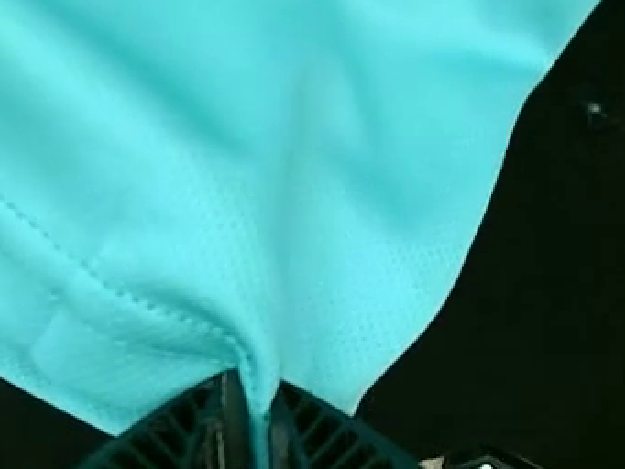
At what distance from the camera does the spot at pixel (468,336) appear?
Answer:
Approx. 233 mm
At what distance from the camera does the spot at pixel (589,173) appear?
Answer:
Approx. 207 mm
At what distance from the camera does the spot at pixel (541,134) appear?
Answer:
Approx. 202 mm
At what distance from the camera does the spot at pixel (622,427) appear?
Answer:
Approx. 250 mm
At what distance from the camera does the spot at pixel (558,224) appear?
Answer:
Approx. 215 mm
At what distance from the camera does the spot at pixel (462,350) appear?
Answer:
Approx. 236 mm
